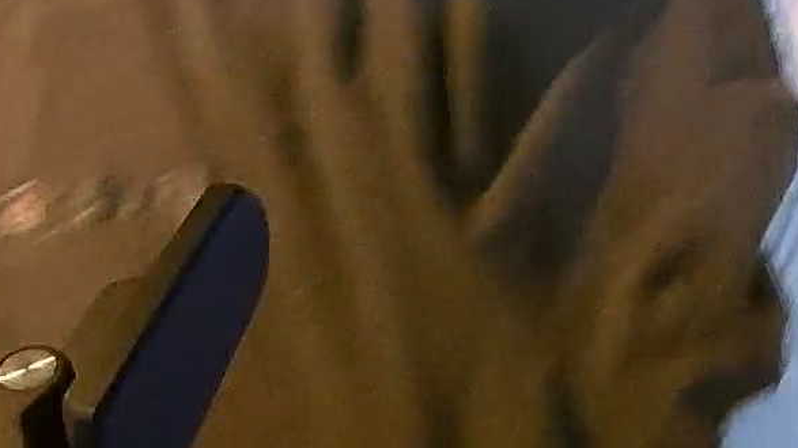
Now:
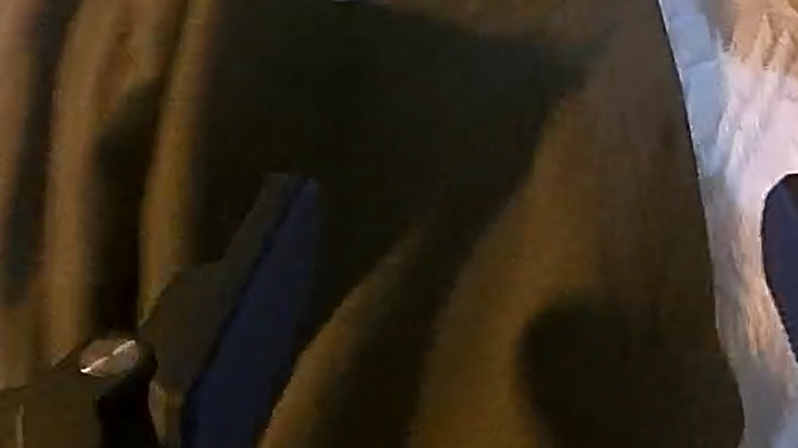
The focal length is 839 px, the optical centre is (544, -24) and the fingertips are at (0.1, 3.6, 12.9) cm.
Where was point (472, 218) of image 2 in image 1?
[633, 32]
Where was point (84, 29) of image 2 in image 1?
out of view
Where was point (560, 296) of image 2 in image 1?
[691, 64]
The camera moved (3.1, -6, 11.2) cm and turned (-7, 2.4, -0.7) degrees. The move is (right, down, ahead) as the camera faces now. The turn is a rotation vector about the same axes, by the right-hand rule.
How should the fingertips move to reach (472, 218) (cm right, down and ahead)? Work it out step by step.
Same point in image 1: (633, 32)
Lens distortion: small
Corrected for the turn = (633, 32) rotated by (7, -2.4, 0.7) degrees = (597, -70)
Disparity in y = -70 - 218 = -288 px
Pixels from centre = -70 - (-24) = -46 px
Depth = (focal length · move down - pixels from centre · move ahead) / disparity = (839 · (-6) - (-46) · 11.2) / (-288) = (-5034 - (-515.2)) / (-288) = -4518.8 / (-288) = 15.7 cm
Right of the camera ≈ -1.4 cm
Down from the camera ≈ 4.7 cm
Offset = (right, down, depth) - fingertips = (-1.4, 4.7, 15.7) - (0.1, 3.6, 12.9) = (-1.5, 1.1, 2.8) cm
If I closed now, would that point be between the fingertips? no
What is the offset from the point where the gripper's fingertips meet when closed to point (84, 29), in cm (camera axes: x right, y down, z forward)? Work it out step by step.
Same point in image 1: out of view, so can't triangulate
Depth ≈ 16.1 cm
Right of the camera ≈ -9.9 cm
Down from the camera ≈ 1.1 cm
Offset = (right, down, depth) - fingertips = (-9.9, 1.1, 16.1) - (0.1, 3.6, 12.9) = (-10.0, -2.5, 3.2) cm
If I closed now, would that point be between the fingertips? no
